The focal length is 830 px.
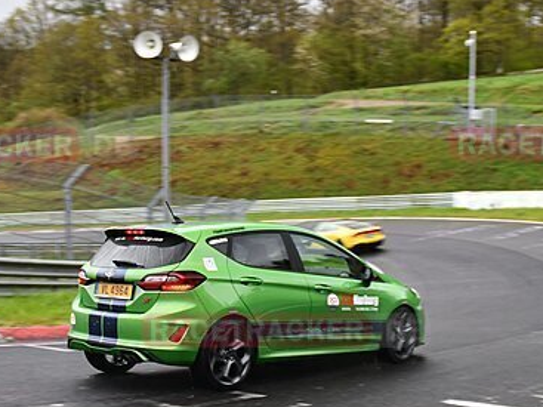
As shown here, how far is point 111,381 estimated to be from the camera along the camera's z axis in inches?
336

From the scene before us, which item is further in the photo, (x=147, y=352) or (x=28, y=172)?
(x=28, y=172)

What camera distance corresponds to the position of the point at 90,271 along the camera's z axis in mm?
8413

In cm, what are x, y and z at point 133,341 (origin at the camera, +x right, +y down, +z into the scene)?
(-130, 130, 786)

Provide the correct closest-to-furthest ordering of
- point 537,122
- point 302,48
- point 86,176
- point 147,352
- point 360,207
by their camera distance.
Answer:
point 147,352 < point 86,176 < point 360,207 < point 537,122 < point 302,48

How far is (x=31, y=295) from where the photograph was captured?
554 inches

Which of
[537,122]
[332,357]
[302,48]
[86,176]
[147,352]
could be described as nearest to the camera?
[147,352]

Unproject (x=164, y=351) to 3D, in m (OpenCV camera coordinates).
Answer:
(-0.99, 1.38, 7.76)

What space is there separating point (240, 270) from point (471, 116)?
4391cm

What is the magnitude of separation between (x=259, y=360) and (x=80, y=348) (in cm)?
181

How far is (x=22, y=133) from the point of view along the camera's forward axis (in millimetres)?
55876

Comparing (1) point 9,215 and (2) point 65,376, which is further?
(1) point 9,215

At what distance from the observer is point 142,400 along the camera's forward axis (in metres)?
7.74

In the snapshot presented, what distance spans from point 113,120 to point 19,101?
27.8 metres

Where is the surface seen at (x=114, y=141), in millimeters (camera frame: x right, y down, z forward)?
(-9985, -3970, 52692)

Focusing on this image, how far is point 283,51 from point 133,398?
71.6 metres

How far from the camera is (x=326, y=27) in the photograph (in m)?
77.2

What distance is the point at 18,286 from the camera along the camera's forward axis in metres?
14.2

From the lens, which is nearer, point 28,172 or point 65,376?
point 65,376

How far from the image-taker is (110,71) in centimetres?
7152

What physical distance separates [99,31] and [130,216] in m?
57.6

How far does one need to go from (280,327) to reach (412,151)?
42.1 meters

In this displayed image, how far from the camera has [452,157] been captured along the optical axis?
158 ft
